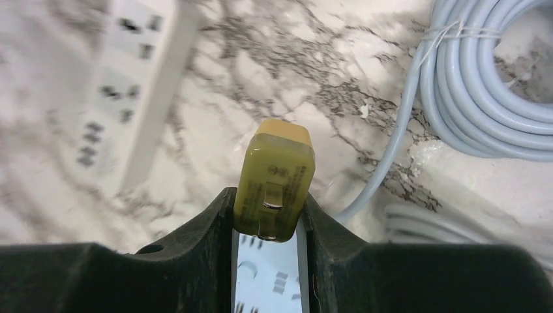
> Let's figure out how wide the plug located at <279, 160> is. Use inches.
1.1 in
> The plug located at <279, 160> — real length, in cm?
5.2 cm
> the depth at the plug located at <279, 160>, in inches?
4.2 in
